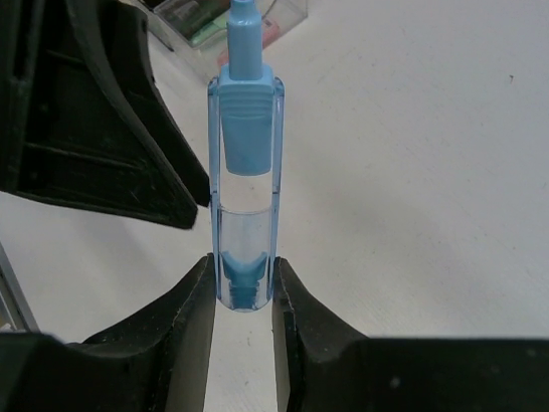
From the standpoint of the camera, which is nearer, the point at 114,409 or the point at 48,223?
the point at 114,409

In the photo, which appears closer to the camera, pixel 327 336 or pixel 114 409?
pixel 114 409

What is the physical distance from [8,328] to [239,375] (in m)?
0.230

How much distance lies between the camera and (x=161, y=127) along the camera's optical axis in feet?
0.766

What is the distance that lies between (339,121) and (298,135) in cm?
4.6

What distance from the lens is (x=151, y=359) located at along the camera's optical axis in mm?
59

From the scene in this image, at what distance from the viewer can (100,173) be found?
178 mm

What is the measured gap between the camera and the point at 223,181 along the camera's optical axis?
0.443ft

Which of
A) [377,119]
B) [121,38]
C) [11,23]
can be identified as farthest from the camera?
[377,119]

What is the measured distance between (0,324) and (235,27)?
15.39 inches

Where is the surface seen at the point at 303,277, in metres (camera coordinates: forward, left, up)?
(0.354, -0.026, -0.065)

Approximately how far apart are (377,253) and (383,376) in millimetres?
335

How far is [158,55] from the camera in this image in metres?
0.488

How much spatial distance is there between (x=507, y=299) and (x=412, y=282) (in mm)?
76

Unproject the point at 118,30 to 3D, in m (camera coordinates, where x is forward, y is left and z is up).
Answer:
(0.224, 0.089, 0.100)

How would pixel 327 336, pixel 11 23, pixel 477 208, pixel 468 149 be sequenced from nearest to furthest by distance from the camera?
1. pixel 327 336
2. pixel 11 23
3. pixel 477 208
4. pixel 468 149

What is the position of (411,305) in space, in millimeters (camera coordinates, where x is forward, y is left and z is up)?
(334, -117, -85)

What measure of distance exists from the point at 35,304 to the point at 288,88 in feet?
1.126

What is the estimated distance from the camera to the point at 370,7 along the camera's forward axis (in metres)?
0.480

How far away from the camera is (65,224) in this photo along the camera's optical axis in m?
0.403

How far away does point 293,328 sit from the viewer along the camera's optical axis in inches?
3.28

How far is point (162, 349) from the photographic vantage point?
0.068 meters

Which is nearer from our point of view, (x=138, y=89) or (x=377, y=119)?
(x=138, y=89)
